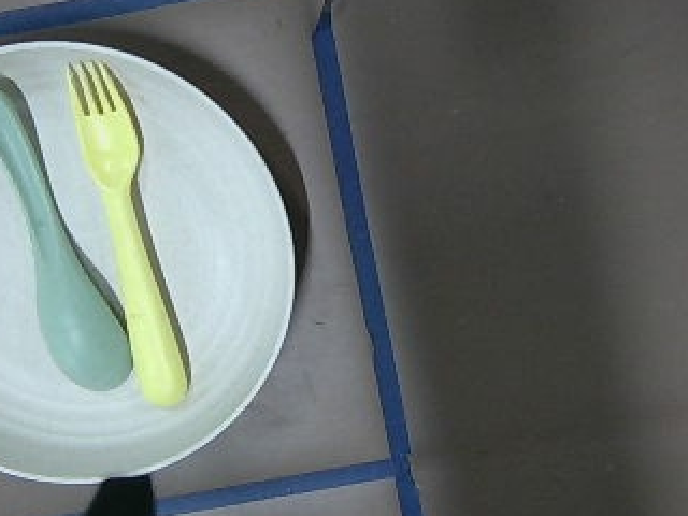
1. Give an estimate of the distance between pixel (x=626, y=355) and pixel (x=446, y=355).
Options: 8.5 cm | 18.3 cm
8.5 cm
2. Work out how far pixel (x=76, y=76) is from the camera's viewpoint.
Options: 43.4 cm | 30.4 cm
43.4 cm
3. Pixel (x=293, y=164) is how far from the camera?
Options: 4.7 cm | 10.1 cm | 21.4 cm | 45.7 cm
45.7 cm
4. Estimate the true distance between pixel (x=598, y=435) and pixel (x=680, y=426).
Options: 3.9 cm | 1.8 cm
3.9 cm
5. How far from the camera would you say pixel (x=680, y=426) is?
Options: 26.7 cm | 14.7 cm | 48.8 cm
48.8 cm
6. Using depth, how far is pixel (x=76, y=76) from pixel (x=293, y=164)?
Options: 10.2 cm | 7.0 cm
10.2 cm
